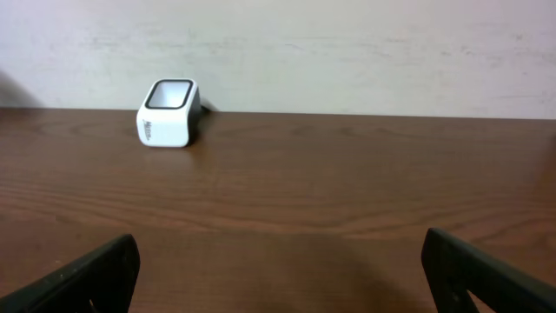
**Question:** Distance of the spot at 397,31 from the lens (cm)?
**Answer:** 50.9 cm.

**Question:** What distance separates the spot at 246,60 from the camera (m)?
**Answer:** 0.559 m.

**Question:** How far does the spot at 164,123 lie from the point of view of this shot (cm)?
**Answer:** 46.0 cm.

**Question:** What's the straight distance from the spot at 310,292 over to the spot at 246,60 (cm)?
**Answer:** 44.4 cm.

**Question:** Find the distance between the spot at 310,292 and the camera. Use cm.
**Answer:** 25.8 cm.

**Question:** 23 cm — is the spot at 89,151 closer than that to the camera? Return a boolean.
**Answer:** False

